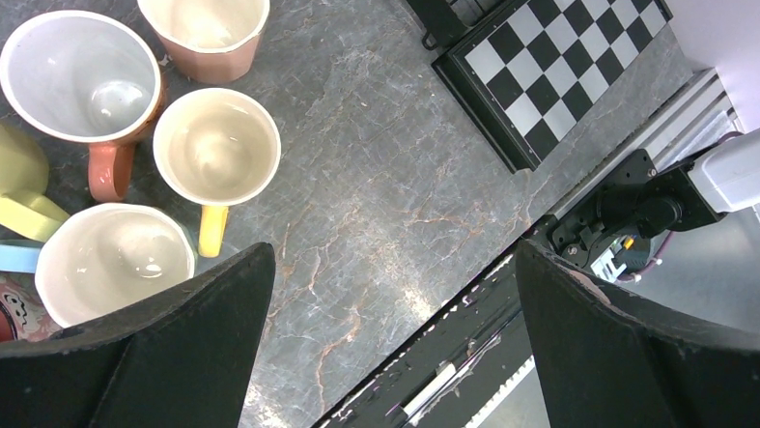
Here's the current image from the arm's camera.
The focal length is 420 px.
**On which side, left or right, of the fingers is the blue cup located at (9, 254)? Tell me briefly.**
From what I can see, left.

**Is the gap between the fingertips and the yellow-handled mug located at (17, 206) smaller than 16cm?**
Nope.

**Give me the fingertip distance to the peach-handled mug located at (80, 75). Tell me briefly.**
Around 30.3cm to the peach-handled mug located at (80, 75).

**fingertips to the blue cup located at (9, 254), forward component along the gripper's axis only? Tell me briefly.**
The blue cup located at (9, 254): 4.7cm.

